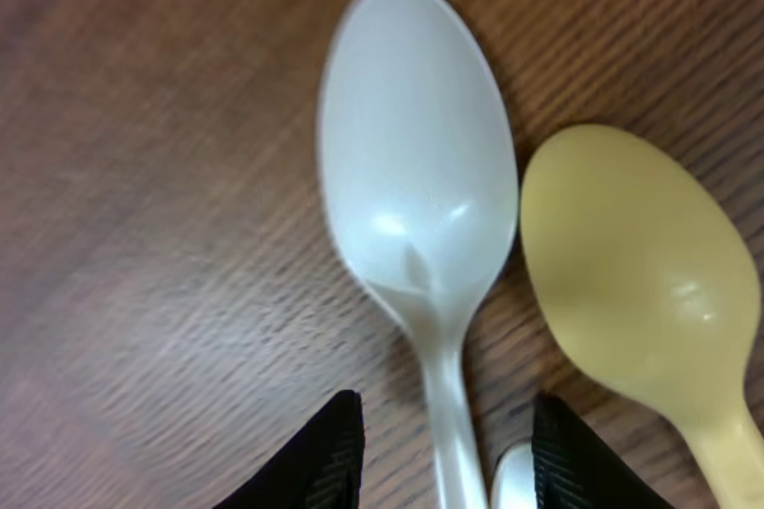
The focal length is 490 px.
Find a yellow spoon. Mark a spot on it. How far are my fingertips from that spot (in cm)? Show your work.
Where the fingertips would meet: pixel (446, 415), depth ~ 9.5 cm
Yellow spoon: pixel (637, 254), depth ~ 7.7 cm
Forward = object depth - fingertip depth = 7.7 - 9.5 = -1.8 cm
Right of the fingertips ~ 3.0 cm
Down from the fingertips ~ -3.2 cm
Distance = sqrt(forward**2 + right**2 + down**2) = sqrt((-1.8)**2 + 3.0**2 + (-3.2)**2) = 4.7 cm
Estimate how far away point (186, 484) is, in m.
0.124
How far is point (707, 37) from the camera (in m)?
0.081
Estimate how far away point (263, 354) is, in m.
0.111
